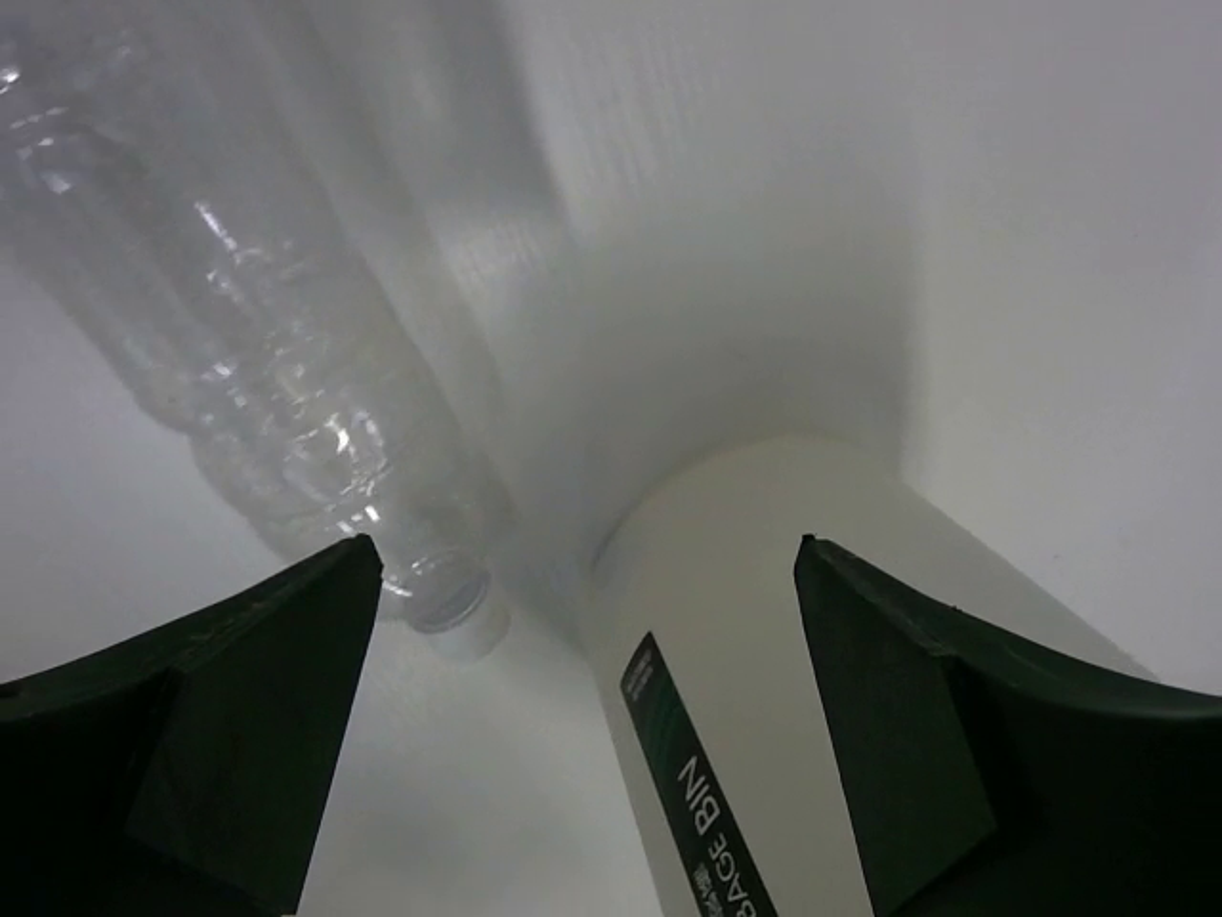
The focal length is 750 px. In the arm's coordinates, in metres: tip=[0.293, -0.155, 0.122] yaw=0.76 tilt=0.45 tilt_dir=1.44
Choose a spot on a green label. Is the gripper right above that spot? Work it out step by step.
Green label: at (678, 812)
Where the gripper would land: (465, 324)
Gap right in the image: about 0.023 m
Gap up in the image: about -0.096 m
Image right, in the arm's axes = (cos(yaw), sin(yaw)) = (cos(0.76), sin(0.76)) = (0.725, 0.689)
Image up, in the arm's axes = (-sin(yaw), cos(yaw)) = (-0.689, 0.725)
Move = gap right * image right + gap up * image up = 0.023 * (0.725, 0.689) + (-0.096) * (-0.689, 0.725) = (0.083, -0.054) m
New position = tip + move = (0.293, -0.155) + (0.083, -0.054) = (0.376, -0.209) m
Distance to move = sqrt(0.083^2 + (-0.054)^2) = 0.099 m
Lined up (within 0.02 m)? 0.099 >= 0.02, so no
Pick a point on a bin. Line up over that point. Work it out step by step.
Bin: at (755, 612)
Where the gripper would land: (465, 324)
Gap right in the image: about 0.063 m
Gap up in the image: about -0.067 m
Image right, in the arm's axes = (cos(yaw), sin(yaw)) = (cos(0.76), sin(0.76)) = (0.725, 0.689)
Image up, in the arm's axes = (-sin(yaw), cos(yaw)) = (-0.689, 0.725)
Move = gap right * image right + gap up * image up = 0.063 * (0.725, 0.689) + (-0.067) * (-0.689, 0.725) = (0.092, -0.005) m
New position = tip + move = (0.293, -0.155) + (0.092, -0.005) = (0.385, -0.160) m
Distance to move = sqrt(0.092^2 + (-0.005)^2) = 0.092 m
Lined up before moving (within 0.02 m)? 0.092 >= 0.02, so no
